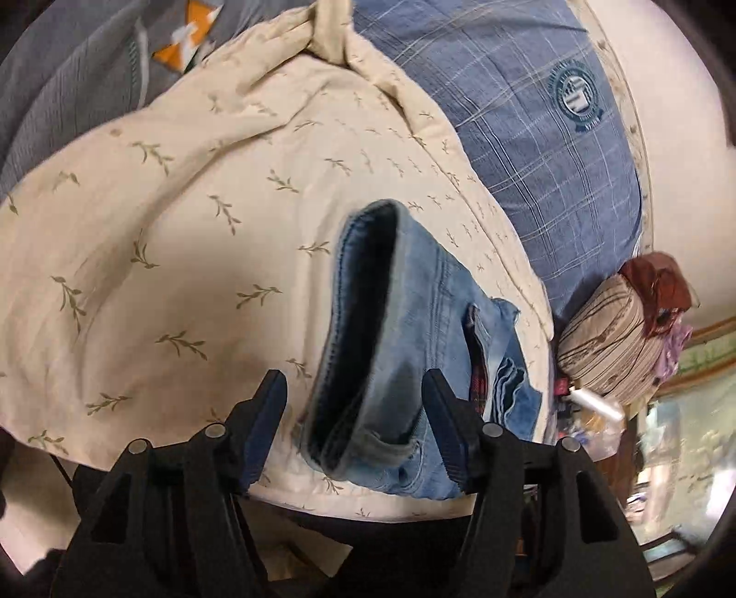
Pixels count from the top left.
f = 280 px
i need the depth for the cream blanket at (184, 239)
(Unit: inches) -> roughly 4.8 inches
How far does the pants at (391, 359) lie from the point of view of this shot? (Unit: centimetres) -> roughly 14.5 centimetres
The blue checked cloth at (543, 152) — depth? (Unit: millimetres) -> roughly 394 millimetres
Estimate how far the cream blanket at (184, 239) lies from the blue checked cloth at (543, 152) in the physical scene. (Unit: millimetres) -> roughly 577 millimetres
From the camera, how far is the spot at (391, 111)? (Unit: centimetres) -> roughly 29.2 centimetres
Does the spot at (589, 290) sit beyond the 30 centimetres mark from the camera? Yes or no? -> yes
